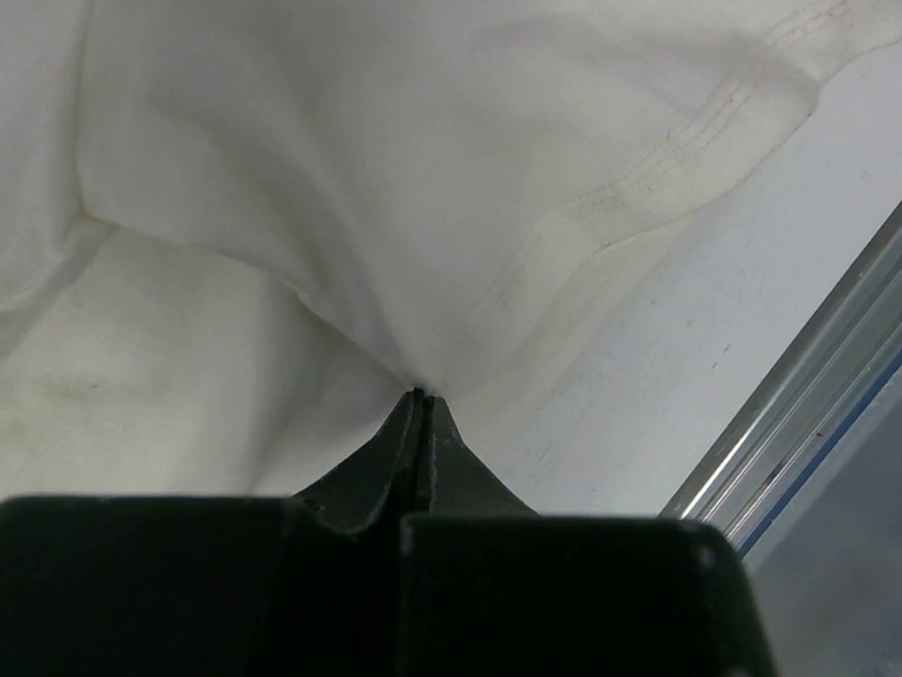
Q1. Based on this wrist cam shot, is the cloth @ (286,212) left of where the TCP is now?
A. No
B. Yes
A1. B

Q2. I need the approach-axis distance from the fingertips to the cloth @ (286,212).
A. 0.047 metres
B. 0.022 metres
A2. B

